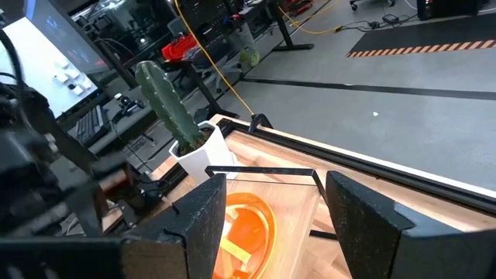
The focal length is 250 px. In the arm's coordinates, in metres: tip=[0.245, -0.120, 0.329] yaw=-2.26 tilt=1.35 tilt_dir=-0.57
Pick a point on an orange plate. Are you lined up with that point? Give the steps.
Orange plate: at (249, 232)
Where the gripper would land, going straight down: below the image
Error right in the image ≈ -0.117 m
Error up in the image ≈ 0.129 m
Image right, in the arm's axes = (cos(yaw), sin(yaw)) = (cos(-2.26), sin(-2.26)) = (-0.636, -0.772)
Image up, in the arm's axes = (-sin(yaw), cos(yaw)) = (0.772, -0.636)
Move = error right · image right + error up · image up = -0.117 · (-0.636, -0.772) + 0.129 · (0.772, -0.636) = (0.174, 0.008) m
Goal = tip + move = (0.245, -0.120) + (0.174, 0.008) = (0.419, -0.112) m
Distance to move = √(0.174² + 0.008²) = 0.174 m
Lined up (within 0.02 m)? 0.174 ≥ 0.02, so no
